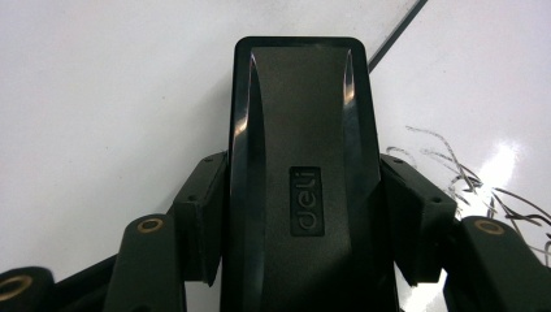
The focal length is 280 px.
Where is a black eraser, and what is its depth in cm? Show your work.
Position in the image: (302, 189)
Edge pixels: (230, 173), (378, 173)
Size in pixels = 378 - 230 = 148 px
Actual size ≈ 4.3 cm
Depth = focal length * actual size / size in pixels = 280 * 4.3 / 148 = 8.1 cm
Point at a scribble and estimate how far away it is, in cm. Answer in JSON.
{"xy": [474, 181], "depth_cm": 11.9}
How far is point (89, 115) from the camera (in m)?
0.141
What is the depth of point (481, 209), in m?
0.115
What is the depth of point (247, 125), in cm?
8.6
